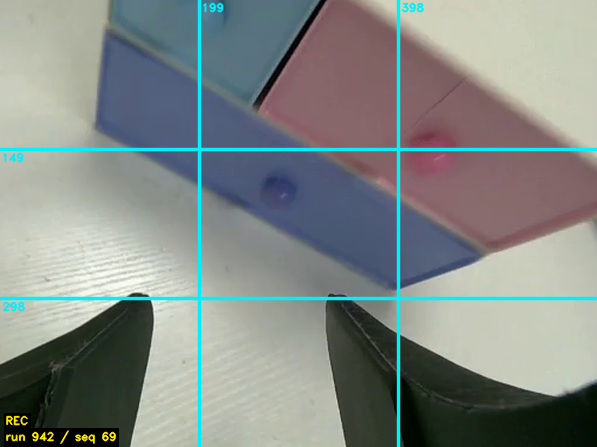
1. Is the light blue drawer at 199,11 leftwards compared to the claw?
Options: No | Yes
Yes
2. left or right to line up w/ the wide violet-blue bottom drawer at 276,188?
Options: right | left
right
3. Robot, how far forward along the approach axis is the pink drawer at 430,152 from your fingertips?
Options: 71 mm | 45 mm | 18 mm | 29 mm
71 mm
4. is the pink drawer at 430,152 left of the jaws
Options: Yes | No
No
